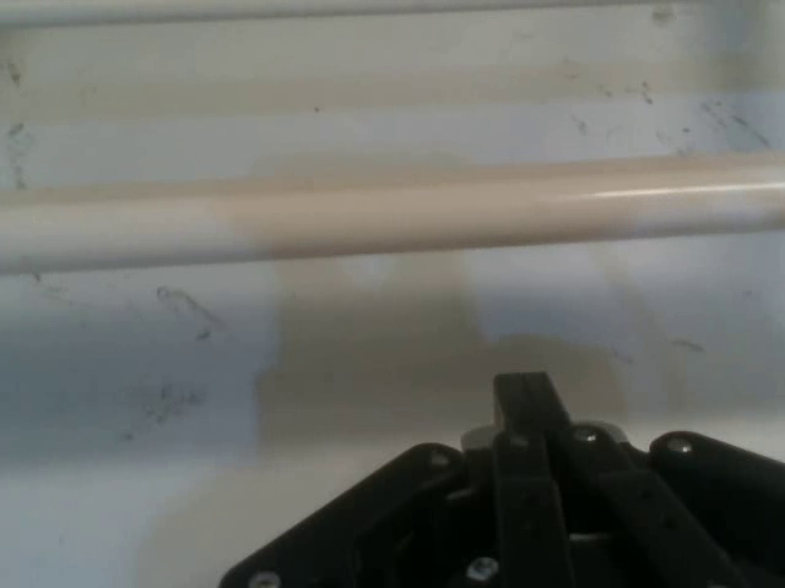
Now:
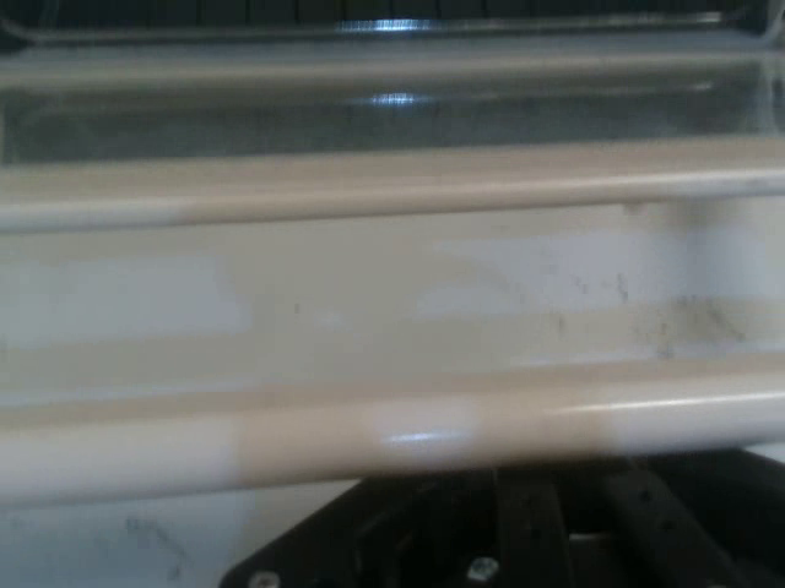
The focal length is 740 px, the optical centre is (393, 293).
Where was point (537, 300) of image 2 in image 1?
[559, 107]
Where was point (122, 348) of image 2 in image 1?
[146, 148]
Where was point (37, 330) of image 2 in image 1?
[64, 130]
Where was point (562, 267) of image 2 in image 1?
[586, 75]
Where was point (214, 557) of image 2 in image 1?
[240, 331]
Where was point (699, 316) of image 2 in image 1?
[723, 122]
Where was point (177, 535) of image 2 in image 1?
[205, 312]
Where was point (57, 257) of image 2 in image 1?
[80, 64]
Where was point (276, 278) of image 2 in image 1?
[296, 85]
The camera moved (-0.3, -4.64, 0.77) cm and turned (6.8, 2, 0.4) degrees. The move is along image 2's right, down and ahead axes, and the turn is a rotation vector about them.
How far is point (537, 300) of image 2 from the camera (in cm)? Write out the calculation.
Match in image 1: (559, 107)
Lens distortion: small
Corrected for the turn = (559, 107) rotated by (-6.8, -2, -0.4) degrees = (528, 198)
Parallax in y = 198 - 300 = -102 px
Pixels from centre = 198 - 293 = -95 px
Depth = (focal length * move down - pixels from centre * move ahead) / parallax = (740 * (-4.64) - (-95) * 0.77) / (-102) = (-3433.6 - (-73.15)) / (-102) = -3360.45 / (-102) = 32.9 cm
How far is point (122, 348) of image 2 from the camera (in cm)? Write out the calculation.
Match in image 1: (146, 148)
Lens distortion: small
Corrected for the turn = (146, 148) rotated by (-6.8, -2, -0.4) degrees = (120, 238)
Parallax in y = 238 - 348 = -110 px
Pixels from centre = 238 - 293 = -55 px
Depth = (focal length * move down - pixels from centre * move ahead) / parallax = (740 * (-4.64) - (-55) * 0.77) / (-110) = (-3433.6 - (-42.35)) / (-110) = -3391.25 / (-110) = 30.8 cm
